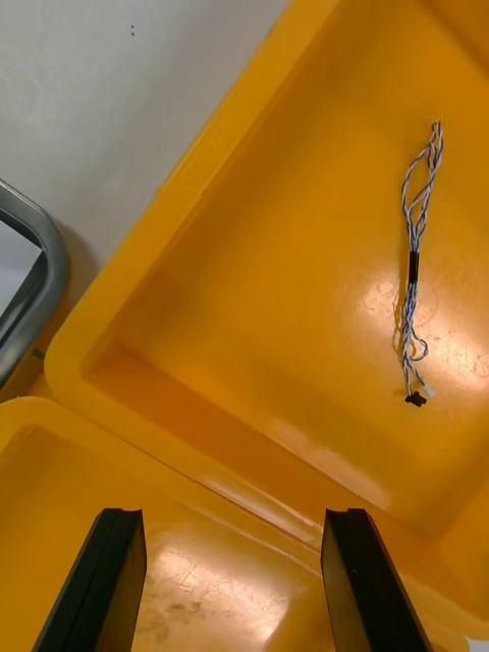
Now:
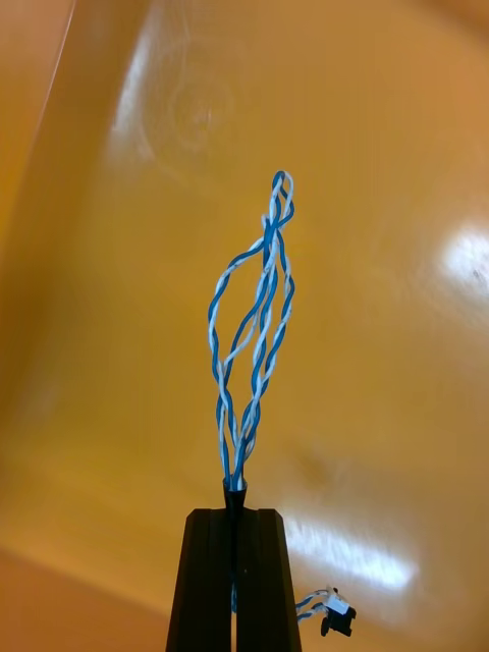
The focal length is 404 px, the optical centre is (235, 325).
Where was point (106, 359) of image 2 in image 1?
[284, 230]
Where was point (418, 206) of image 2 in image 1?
[471, 174]
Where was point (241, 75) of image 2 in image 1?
[403, 83]
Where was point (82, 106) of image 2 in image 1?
[316, 74]
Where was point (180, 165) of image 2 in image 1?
[360, 122]
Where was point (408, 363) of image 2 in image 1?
[450, 263]
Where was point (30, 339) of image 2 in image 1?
[238, 208]
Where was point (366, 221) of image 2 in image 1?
[445, 177]
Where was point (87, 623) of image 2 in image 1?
[223, 424]
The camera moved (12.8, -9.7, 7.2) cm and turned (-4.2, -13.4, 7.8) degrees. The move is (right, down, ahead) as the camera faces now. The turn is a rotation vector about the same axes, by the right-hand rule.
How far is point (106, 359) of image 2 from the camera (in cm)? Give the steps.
Same point in image 1: (284, 230)
Lens distortion: small
Corrected for the turn = (284, 230) rotated by (4.2, 13.4, -7.8) degrees = (370, 179)
Disparity in x = 370 − 106 = 264 px
Pixels from centre = 370 − 235 = 135 px
Depth = (focal length × move right − pixels from centre × move ahead) ÷ disparity = (404 × 12.8 − 135 × 7.2) ÷ 264 = (5171.2 − 972) ÷ 264 = 4199.2 ÷ 264 = 15.9 cm
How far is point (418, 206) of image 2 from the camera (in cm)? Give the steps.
Same point in image 1: (471, 174)
Lens distortion: small
Corrected for the turn = (471, 174) rotated by (4.2, 13.4, -7.8) degrees = (601, 61)
Disparity in x = 601 − 418 = 183 px
Pixels from centre = 601 − 235 = 366 px
Depth = (focal length × move right − pixels from centre × move ahead) ÷ disparity = (404 × 12.8 − 366 × 7.2) ÷ 183 = (5171.2 − 2635.2) ÷ 183 = 2536 ÷ 183 = 13.9 cm
